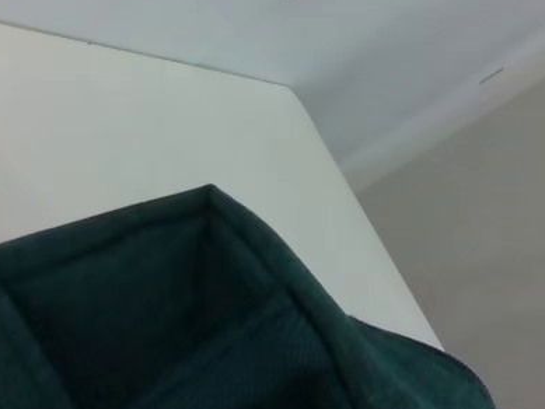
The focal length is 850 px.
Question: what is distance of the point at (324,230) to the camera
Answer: 0.816 m.

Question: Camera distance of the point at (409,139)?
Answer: 1.508 m.

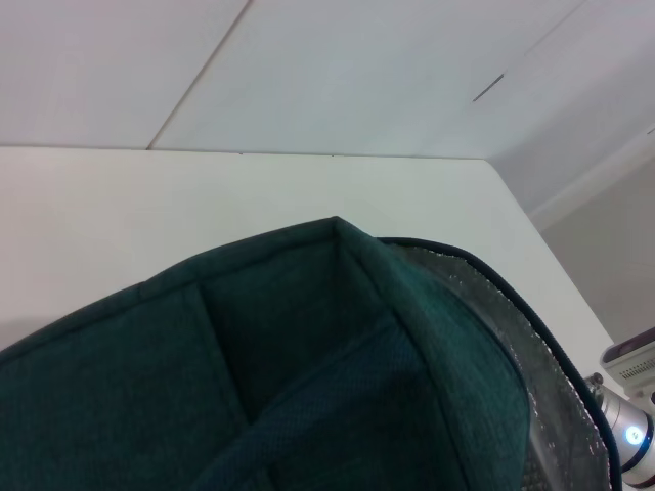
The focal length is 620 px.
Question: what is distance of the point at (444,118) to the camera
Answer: 0.729 m.

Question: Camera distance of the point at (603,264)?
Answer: 1.609 m.

